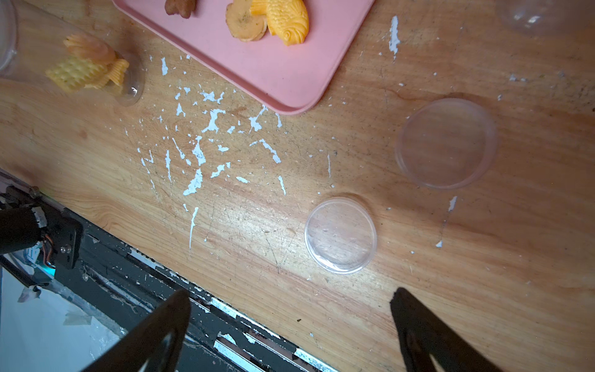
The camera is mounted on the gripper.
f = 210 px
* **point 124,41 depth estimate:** 0.27 meters.
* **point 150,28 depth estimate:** 0.24 meters.
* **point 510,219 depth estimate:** 0.16 meters.
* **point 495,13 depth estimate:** 0.16 meters.
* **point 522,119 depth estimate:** 0.15 meters.
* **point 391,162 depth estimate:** 0.18 meters.
